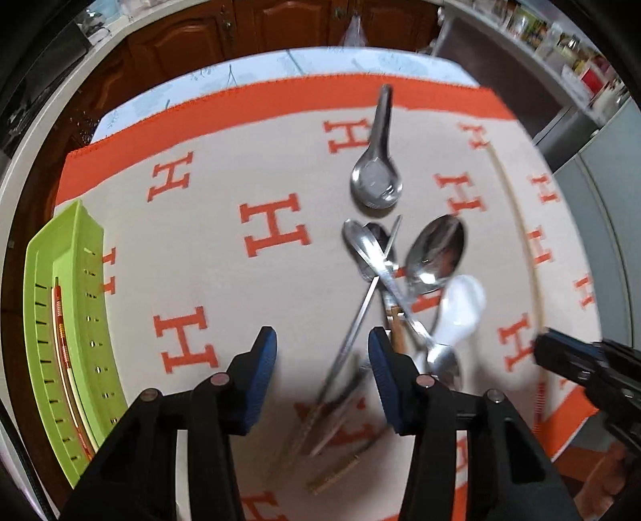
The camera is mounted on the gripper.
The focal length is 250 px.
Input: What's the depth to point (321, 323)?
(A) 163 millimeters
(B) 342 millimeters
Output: A
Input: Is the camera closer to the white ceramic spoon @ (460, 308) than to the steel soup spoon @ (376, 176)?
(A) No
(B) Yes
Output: B
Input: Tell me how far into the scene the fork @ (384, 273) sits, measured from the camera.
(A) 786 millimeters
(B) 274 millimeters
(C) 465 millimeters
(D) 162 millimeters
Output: D
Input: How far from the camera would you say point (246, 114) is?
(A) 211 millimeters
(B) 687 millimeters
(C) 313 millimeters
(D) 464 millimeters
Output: A
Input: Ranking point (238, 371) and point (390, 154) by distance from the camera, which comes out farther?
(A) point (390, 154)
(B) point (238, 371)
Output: A
